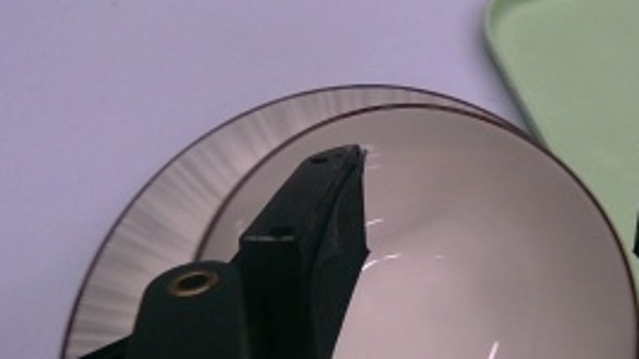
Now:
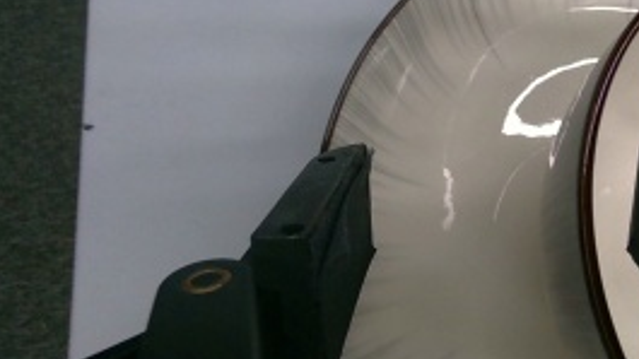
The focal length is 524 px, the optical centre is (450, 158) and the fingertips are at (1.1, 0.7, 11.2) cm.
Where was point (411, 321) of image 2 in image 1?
out of view
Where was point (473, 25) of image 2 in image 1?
[209, 197]
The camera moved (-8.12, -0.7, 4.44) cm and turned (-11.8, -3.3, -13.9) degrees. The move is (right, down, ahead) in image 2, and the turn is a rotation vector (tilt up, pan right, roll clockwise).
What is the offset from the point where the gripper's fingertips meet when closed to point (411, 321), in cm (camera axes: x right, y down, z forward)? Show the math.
Same point in image 1: out of view, so can't triangulate
Estimated depth ≈ 13.4 cm
Right of the camera = (x − centre x) × depth / focal length = (411 − 450) × 13.4 / 524 = -1.0 cm
Down from the camera = (y − centre y) × depth / focal length = (321 − 158) × 13.4 / 524 = 4.2 cm
Offset = (right, down, depth) − fingertips = (-1.0, 4.2, 13.4) − (1.1, 0.7, 11.2) = (-2.1, 3.5, 2.2) cm
Would closing now pinch that exact spot? no
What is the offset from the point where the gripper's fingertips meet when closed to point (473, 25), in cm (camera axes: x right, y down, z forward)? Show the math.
Same point in image 1: (209, 197)
Lens distortion: small
With the camera's turn undone = (209, 197) rotated by (11.8, 3.3, 13.9) degrees = (251, 35)
Disparity in x = 251 − 473 = -222 px
Pixels from centre = 251 − 450 = -199 px
Depth = (focal length × move right − pixels from centre × move ahead) / disparity = (524 × (-8.12) − (-199) × 4.44) / (-222) = (-4254.88 − (-883.56)) / (-222) = -3371.32 / (-222) = 15.2 cm
Right of the camera = (x − centre x) × depth / focal length = (473 − 450) × 15.2 / 524 = 0.7 cm
Down from the camera = (y − centre y) × depth / focal length = (25 − 158) × 15.2 / 524 = -3.9 cm
Offset = (right, down, depth) − fingertips = (0.7, -3.9, 15.2) − (1.1, 0.7, 11.2) = (-0.4, -4.6, 4.0) cm
Would closing now pinch that exact spot? no
